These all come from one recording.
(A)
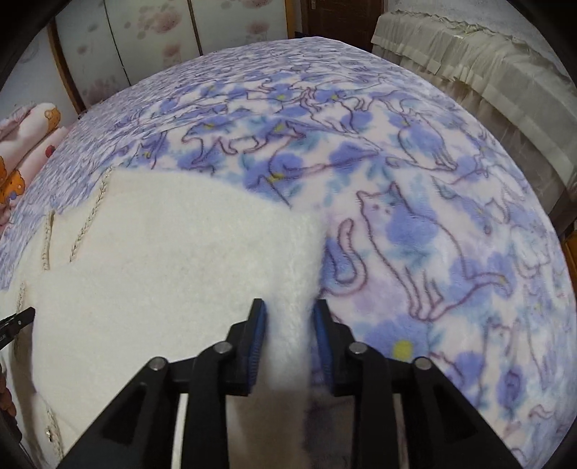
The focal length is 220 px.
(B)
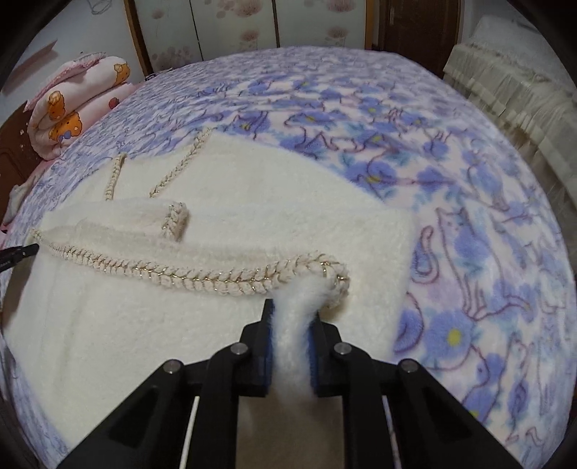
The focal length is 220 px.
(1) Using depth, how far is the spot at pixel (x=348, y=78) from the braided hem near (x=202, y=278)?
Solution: About 0.529 meters.
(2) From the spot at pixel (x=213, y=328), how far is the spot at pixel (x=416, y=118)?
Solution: About 0.400 meters.
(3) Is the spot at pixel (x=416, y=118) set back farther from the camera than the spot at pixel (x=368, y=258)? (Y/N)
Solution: Y.
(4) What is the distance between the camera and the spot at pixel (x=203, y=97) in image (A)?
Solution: About 0.318 meters.
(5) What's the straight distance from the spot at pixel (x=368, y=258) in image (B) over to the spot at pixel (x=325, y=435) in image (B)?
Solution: About 0.115 meters.
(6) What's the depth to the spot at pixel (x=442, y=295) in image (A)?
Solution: About 0.116 meters.
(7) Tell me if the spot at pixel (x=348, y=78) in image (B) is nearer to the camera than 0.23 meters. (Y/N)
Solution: N.
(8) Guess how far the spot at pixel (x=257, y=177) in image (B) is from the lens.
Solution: About 0.201 meters.
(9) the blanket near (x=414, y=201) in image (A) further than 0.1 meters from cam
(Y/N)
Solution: Y.
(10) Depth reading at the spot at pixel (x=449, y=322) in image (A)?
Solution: About 0.108 meters.
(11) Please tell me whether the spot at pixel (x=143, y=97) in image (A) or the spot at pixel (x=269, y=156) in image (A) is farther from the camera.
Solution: The spot at pixel (x=143, y=97) in image (A).
